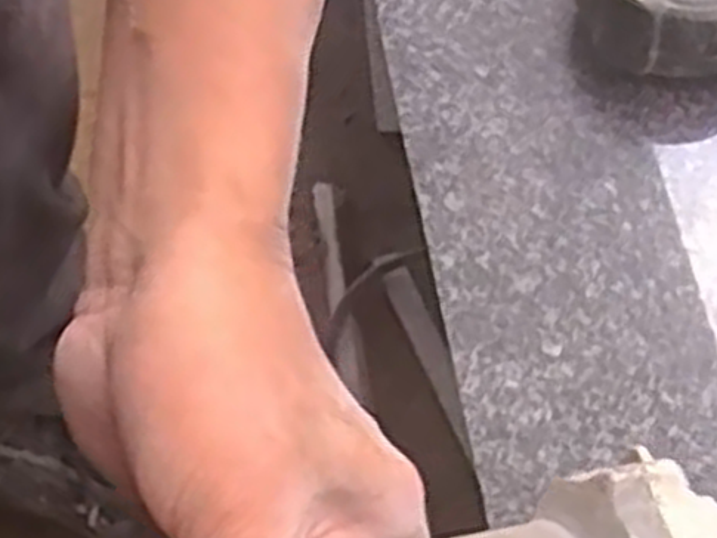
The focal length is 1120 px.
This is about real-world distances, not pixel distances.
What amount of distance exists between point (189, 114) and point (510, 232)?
13.9 centimetres

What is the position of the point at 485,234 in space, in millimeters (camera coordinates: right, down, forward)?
(46, -12, 392)

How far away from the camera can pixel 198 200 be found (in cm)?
28.0

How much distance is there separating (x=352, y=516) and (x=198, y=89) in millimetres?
115

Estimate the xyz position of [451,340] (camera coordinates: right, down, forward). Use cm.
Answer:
(3.2, 2.4, 37.6)

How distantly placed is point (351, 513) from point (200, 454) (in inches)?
1.93

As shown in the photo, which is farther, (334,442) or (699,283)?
(699,283)

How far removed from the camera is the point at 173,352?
0.855 feet

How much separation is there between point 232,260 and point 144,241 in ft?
0.074

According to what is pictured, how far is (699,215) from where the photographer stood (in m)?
0.380

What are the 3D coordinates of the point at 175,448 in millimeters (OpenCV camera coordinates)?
(-38, 38, 254)

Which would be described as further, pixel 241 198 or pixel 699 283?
pixel 699 283

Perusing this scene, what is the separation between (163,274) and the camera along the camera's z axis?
0.888 feet

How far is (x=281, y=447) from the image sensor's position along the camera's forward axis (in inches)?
10.33

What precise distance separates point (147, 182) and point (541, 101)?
0.583ft

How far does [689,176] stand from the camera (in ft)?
1.270

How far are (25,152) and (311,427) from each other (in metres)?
0.108

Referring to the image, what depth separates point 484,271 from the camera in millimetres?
387

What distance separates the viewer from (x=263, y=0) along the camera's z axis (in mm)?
314

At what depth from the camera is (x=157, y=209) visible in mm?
285
